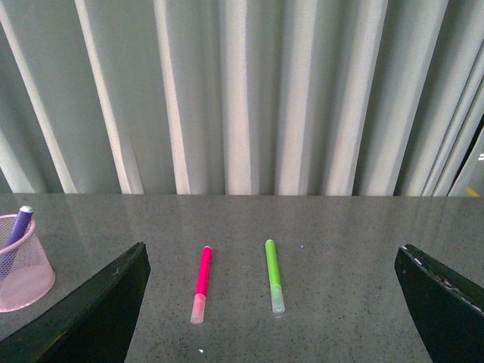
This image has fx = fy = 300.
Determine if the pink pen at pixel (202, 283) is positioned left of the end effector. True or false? true
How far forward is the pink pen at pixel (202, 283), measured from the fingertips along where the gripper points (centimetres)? around 22.1 cm
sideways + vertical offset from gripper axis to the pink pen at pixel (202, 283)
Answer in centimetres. left by 6.5 cm and down by 26.3 cm
